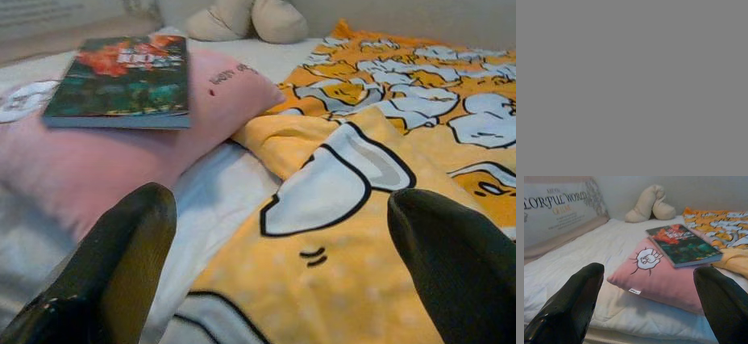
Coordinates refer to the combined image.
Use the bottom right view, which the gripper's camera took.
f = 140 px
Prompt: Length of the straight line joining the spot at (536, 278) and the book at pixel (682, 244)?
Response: About 57.5 centimeters.

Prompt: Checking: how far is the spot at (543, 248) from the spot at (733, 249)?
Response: About 97.6 centimeters.

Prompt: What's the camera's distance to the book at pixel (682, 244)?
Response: About 40.6 centimeters.

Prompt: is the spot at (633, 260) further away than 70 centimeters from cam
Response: No.

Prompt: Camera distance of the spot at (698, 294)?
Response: About 9.7 centimeters.

